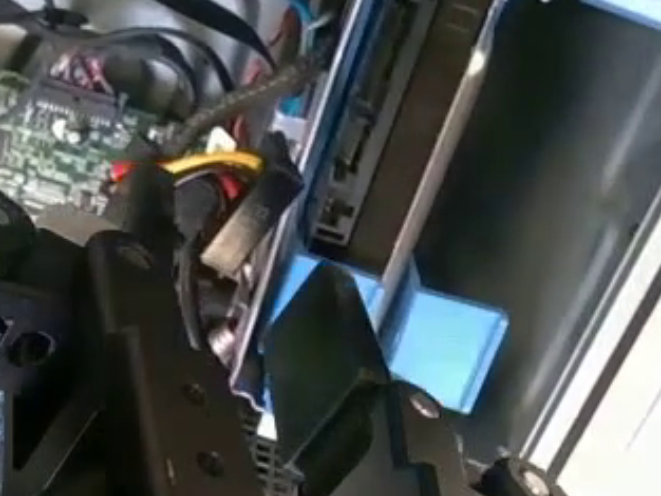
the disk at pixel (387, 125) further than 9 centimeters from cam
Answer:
Yes.
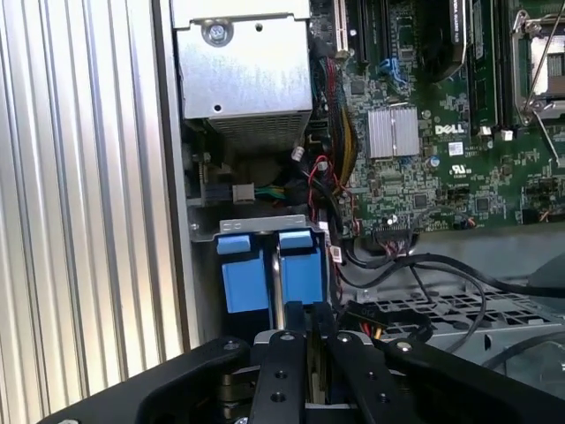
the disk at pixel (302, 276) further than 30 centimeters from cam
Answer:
No.
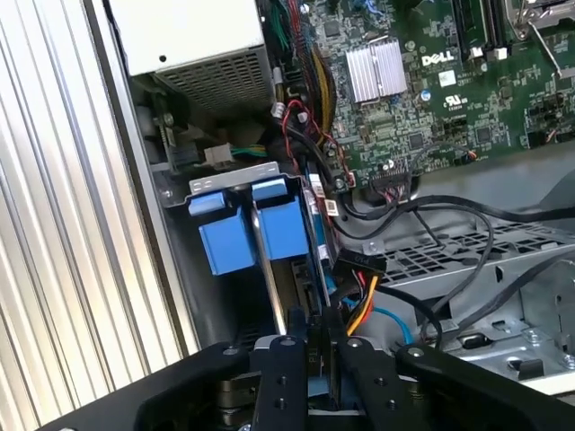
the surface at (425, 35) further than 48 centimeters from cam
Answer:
No.
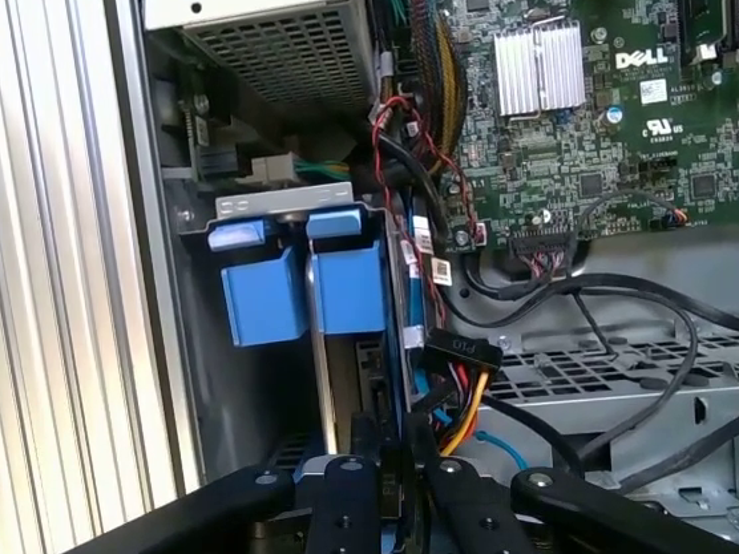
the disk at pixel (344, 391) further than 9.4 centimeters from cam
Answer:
Yes.
